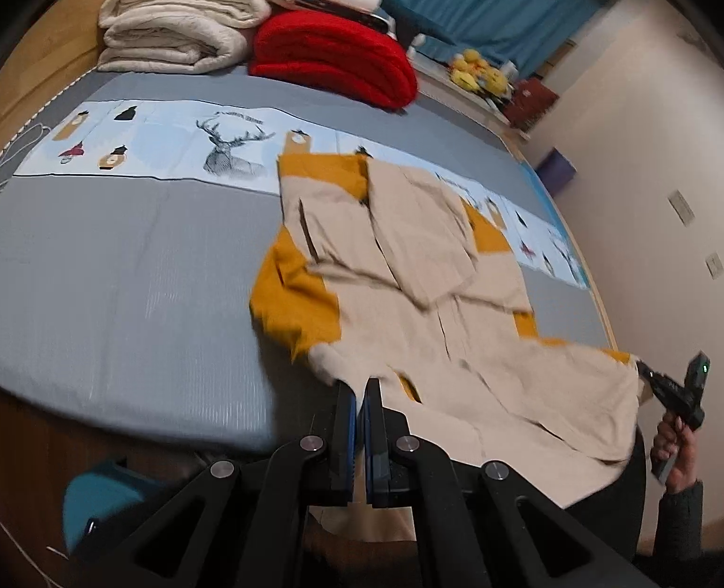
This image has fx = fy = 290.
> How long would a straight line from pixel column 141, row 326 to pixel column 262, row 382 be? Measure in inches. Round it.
Close to 7 inches.
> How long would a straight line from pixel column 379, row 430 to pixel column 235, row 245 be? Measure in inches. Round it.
Close to 15 inches.
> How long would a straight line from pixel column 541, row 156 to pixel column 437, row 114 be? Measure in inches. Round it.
Close to 32 inches.
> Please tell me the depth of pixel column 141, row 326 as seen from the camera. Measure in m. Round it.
Looks like 0.27 metres.
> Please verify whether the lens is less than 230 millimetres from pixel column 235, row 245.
No
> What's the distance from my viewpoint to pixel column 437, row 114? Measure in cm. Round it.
About 113 centimetres.
